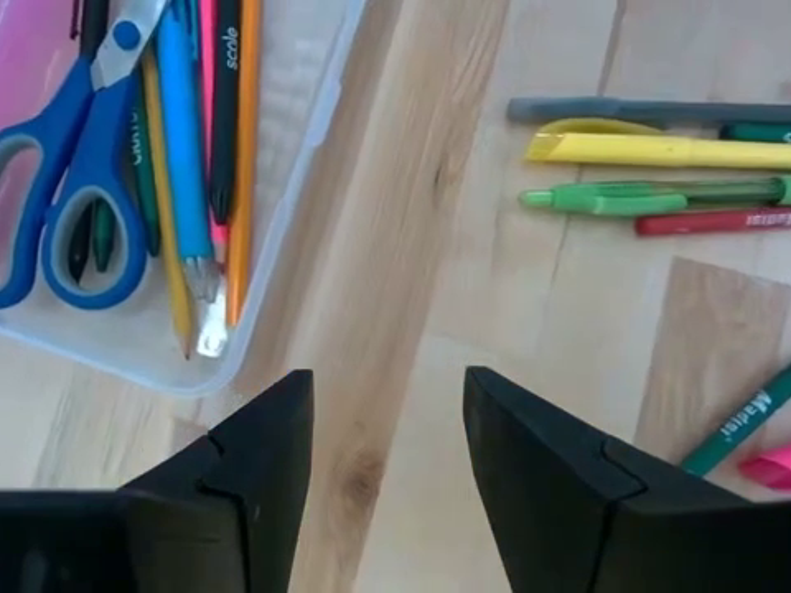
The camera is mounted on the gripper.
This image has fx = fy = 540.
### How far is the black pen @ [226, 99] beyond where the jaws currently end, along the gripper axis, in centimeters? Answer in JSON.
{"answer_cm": 12.5}

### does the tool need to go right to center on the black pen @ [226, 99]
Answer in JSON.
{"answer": false}

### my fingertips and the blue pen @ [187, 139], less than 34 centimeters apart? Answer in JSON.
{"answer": true}

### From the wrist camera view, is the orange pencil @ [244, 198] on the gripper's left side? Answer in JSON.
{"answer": true}

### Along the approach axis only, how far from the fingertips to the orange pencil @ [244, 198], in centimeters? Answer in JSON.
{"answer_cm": 11.3}

